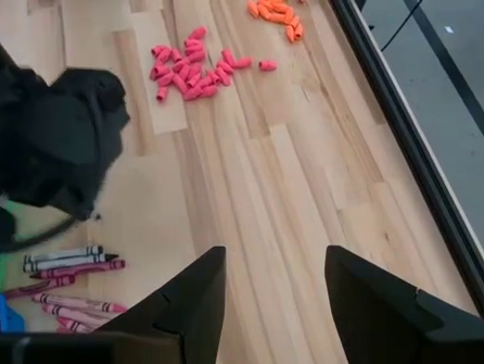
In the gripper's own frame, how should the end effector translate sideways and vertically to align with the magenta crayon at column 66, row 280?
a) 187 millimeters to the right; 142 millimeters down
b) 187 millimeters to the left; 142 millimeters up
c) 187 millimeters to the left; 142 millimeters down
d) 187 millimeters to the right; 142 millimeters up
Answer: c
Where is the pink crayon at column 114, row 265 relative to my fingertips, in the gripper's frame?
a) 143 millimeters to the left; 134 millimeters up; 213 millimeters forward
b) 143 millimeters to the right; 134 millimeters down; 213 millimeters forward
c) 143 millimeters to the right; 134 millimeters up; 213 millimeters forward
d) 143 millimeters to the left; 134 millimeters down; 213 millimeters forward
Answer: d
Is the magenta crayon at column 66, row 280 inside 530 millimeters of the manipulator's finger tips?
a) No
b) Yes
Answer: b
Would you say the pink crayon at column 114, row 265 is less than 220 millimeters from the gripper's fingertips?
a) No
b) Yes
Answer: a
